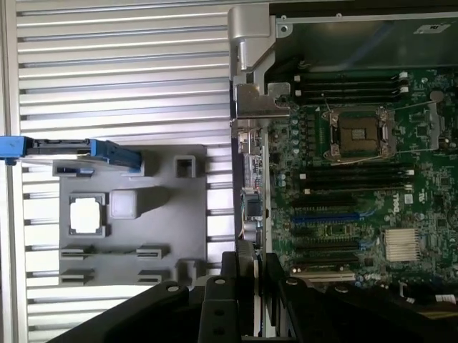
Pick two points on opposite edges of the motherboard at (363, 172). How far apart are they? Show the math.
Actual span ≈ 30.4 cm
Edges: (361, 72), (366, 286)
Span in the image = √((366 - 361)² + (286 - 72)²) = 214 px
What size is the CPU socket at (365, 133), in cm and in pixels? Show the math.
Actual span ≈ 8.4 cm
Edges: (330, 135), (391, 133)
Span in the image = √((391 - 330)² + (135 - 133)²) = 61 px
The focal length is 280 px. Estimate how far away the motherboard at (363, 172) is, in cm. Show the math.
Depth = focal length · actual span / span in the image = 280 · 30.4 / 214 = 39.8 cm
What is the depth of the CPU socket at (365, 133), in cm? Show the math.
Depth = focal length · actual span / span in the image = 280 · 8.4 / 61 = 38.6 cm
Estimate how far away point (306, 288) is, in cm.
10.1
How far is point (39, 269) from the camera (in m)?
0.422
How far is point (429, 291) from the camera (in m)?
0.382
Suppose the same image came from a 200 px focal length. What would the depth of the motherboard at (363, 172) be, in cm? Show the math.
Depth = focal length · actual span / span in the image = 200 · 30.4 / 214 = 28.4 cm
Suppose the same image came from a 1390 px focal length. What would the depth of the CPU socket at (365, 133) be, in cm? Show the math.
Depth = focal length · actual span / span in the image = 1390 · 8.4 / 61 = 191.4 cm
